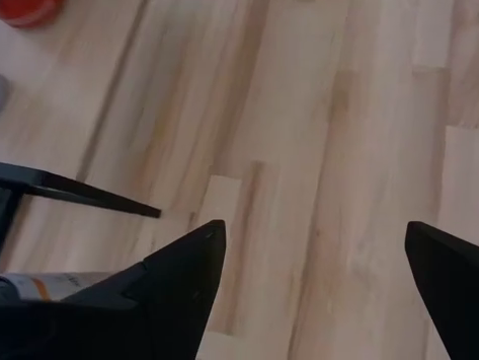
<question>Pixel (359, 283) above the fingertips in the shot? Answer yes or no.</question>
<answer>No.</answer>
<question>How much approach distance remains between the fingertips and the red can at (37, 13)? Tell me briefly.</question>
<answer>That'd be 23.6 centimetres.</answer>
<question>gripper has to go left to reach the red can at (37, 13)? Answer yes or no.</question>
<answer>yes</answer>
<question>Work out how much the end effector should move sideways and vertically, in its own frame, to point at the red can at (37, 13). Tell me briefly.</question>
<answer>You'd move 24.3 centimetres left and 9.8 centimetres up.</answer>
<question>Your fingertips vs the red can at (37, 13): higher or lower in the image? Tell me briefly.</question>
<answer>The fingertips are lower in the image.</answer>
